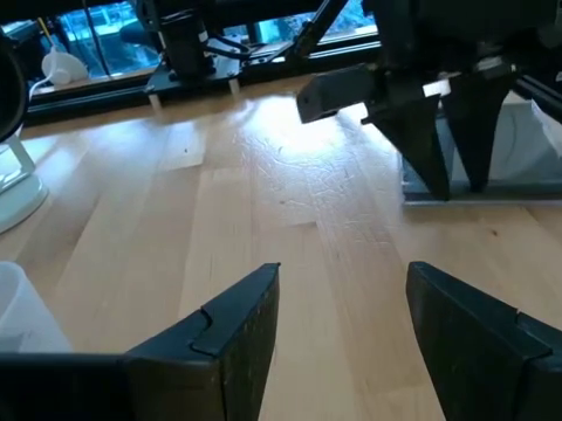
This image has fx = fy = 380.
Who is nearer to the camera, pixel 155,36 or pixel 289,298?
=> pixel 289,298
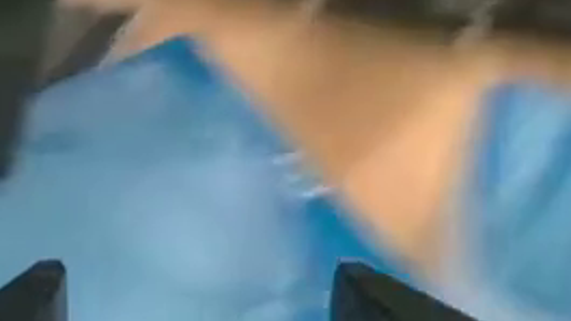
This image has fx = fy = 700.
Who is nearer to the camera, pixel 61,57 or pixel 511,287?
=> pixel 511,287
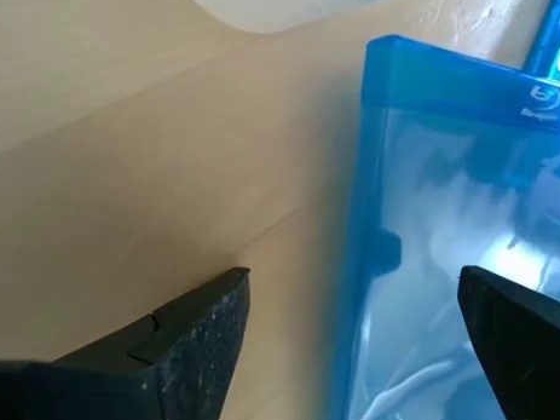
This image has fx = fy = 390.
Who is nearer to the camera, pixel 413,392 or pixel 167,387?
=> pixel 167,387
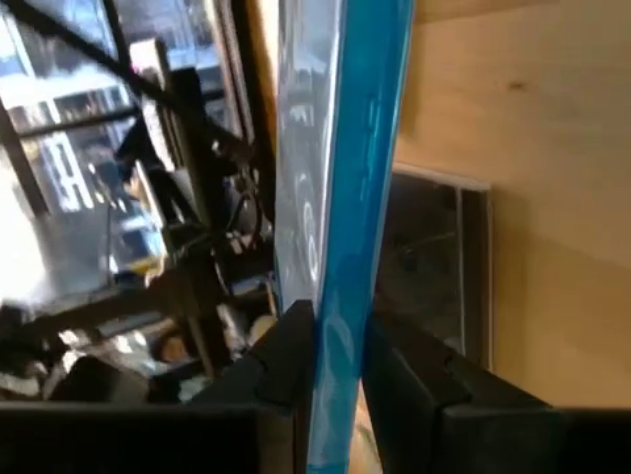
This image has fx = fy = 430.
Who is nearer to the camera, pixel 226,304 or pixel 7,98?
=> pixel 226,304
